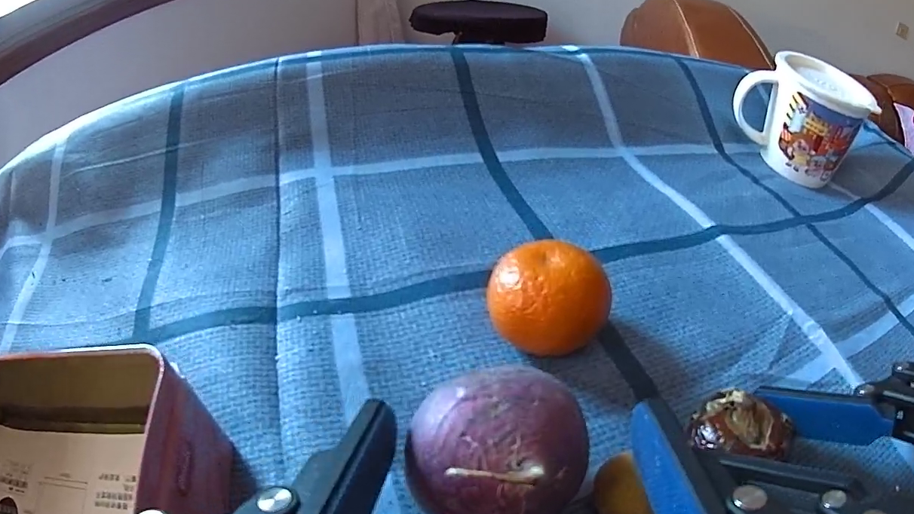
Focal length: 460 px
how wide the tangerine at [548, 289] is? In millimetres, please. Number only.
47
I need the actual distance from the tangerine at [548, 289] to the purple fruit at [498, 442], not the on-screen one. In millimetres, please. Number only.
74
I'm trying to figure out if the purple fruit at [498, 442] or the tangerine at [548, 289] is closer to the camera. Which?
purple fruit
